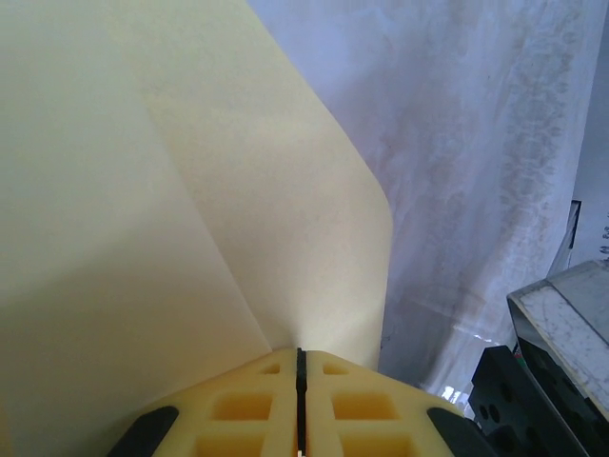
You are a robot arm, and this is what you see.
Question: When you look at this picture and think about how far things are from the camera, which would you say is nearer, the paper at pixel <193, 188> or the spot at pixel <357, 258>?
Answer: paper at pixel <193, 188>

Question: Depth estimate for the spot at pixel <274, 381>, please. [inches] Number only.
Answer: 2.9

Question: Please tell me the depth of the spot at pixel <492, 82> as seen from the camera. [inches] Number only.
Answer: 6.5

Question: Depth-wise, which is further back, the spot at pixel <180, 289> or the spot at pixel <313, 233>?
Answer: spot at pixel <313, 233>

